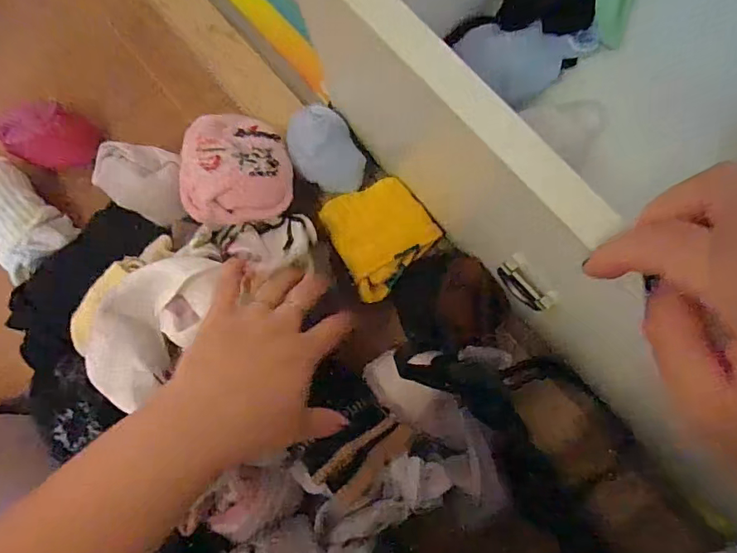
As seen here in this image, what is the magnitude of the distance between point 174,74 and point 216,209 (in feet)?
0.595

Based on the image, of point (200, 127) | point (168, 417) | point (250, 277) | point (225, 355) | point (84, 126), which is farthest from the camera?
point (84, 126)

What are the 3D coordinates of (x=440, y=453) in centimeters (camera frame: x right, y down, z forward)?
(5.1, 12.5, 35.3)

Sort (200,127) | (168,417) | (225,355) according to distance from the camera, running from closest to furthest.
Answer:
(168,417) → (225,355) → (200,127)

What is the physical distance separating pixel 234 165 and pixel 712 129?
445 millimetres

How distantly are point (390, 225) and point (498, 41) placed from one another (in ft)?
0.493

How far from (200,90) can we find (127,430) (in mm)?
319

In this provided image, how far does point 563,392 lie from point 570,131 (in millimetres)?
183

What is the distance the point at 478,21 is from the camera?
35.7 cm

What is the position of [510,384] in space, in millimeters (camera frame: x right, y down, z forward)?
(101, 77, 357)

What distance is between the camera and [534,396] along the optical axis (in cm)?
34.8

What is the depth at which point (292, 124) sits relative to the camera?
38.6 cm

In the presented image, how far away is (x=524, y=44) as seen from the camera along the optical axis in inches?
13.60

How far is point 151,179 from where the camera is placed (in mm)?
372

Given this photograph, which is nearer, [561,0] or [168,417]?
[168,417]

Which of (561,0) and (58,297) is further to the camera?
(58,297)

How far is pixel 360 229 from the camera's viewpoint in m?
0.378

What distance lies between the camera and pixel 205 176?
340 millimetres

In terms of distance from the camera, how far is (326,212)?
0.382 metres

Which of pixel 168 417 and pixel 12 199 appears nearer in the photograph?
pixel 168 417

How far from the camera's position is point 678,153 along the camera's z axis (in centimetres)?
49.3

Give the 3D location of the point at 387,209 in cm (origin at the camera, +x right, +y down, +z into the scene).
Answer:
(1.4, -5.1, 38.1)

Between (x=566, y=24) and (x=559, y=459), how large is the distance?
0.952ft
